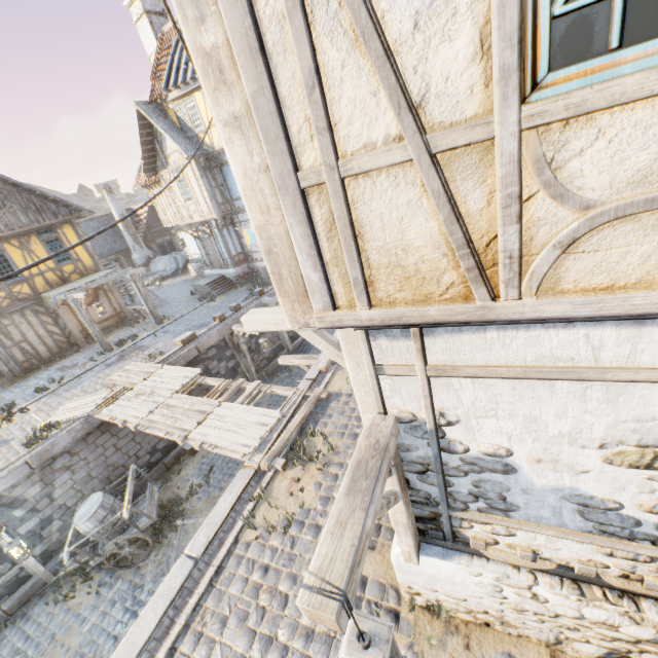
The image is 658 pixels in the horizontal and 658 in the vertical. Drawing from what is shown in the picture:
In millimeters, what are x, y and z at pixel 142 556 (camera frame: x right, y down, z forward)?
(-5340, 6516, 9414)

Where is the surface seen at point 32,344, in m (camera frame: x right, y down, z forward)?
(-14.32, 0.77, 15.88)

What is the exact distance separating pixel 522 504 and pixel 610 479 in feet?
2.48

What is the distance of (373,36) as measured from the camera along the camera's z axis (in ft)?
5.01

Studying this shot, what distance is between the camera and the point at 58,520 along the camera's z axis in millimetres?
9844

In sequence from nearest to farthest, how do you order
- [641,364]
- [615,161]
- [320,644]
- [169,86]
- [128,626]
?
[615,161], [641,364], [320,644], [169,86], [128,626]

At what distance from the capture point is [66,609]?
340 inches

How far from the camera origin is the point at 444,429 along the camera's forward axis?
2.88 meters

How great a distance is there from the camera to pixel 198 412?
28.3 feet

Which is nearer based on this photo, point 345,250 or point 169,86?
point 345,250

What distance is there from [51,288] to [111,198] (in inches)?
576

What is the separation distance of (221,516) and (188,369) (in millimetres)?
6250

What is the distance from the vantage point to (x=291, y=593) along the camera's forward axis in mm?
4617

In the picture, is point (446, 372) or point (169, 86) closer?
point (446, 372)

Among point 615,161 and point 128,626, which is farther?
point 128,626

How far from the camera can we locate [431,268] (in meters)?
2.01

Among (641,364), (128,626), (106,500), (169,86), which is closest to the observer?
(641,364)

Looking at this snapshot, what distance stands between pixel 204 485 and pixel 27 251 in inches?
557

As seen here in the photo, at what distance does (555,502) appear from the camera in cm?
284

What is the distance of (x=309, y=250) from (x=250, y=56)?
1.07m

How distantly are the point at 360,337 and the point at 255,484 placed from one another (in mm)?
5066

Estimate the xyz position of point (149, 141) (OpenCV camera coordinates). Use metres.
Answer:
(-9.79, -10.24, 17.95)

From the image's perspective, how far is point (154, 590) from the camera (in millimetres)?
8477
